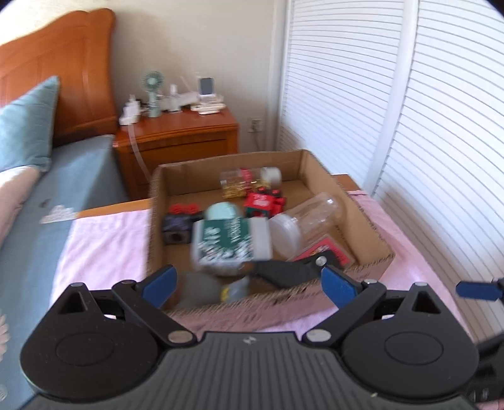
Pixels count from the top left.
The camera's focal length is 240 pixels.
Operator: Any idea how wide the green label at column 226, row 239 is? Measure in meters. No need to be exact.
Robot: approximately 0.06 m
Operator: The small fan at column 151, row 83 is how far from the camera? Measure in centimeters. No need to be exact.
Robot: approximately 83 cm
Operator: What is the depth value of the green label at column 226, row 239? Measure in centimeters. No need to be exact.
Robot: approximately 25 cm
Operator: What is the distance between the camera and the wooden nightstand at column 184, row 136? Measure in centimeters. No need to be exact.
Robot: approximately 81 cm
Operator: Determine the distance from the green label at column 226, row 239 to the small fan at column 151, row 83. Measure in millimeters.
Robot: approximately 900 mm
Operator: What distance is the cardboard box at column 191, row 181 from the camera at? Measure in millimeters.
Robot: approximately 374 mm
